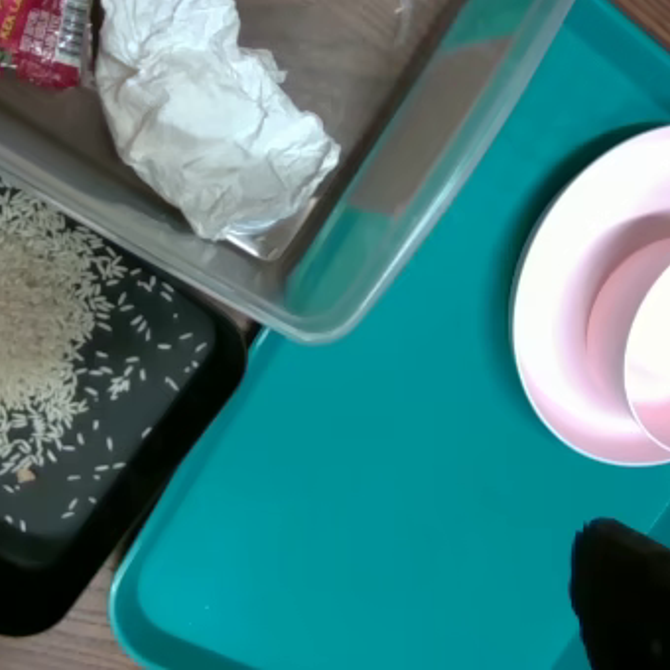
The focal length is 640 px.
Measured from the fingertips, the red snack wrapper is 24.8 centimeters away.
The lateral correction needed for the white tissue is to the left.
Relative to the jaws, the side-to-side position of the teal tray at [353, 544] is 4.7 centimeters to the right.
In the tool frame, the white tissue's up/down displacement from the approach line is 2.3 centimeters up.
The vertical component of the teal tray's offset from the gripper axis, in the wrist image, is 20.4 centimeters down.
